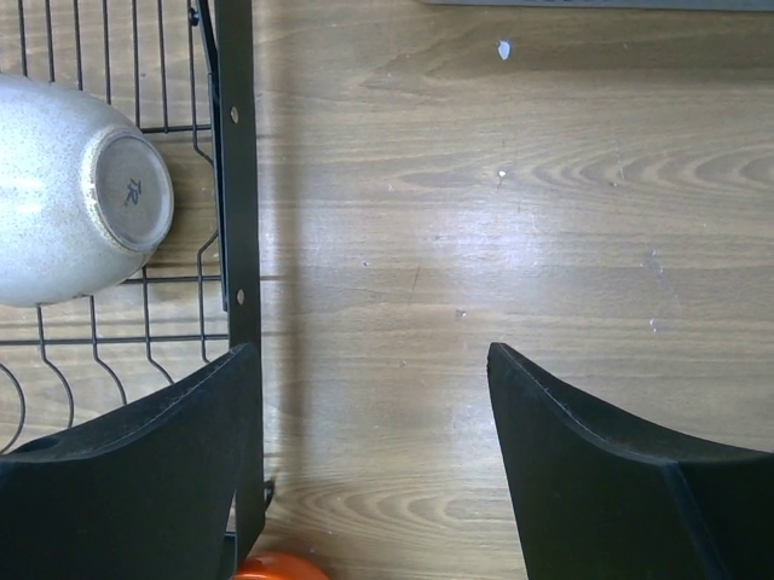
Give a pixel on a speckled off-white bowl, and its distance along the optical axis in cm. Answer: [61, 195], 19.9 centimeters
